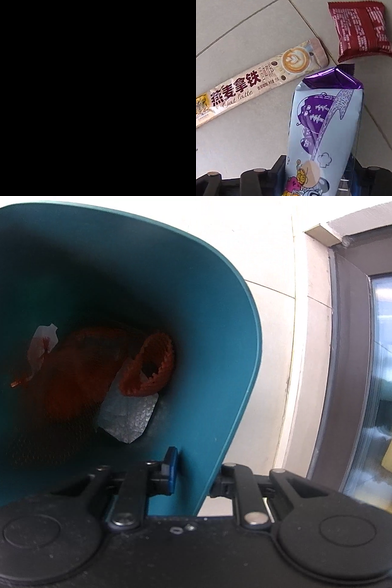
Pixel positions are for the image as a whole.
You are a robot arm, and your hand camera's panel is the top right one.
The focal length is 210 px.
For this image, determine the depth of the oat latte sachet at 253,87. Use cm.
19.3cm.

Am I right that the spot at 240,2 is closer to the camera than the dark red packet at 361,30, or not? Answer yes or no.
No.

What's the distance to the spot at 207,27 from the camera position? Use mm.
213mm.

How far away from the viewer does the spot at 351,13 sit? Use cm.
19.1cm.

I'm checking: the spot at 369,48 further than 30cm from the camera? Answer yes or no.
No.

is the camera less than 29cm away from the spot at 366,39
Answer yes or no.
Yes.

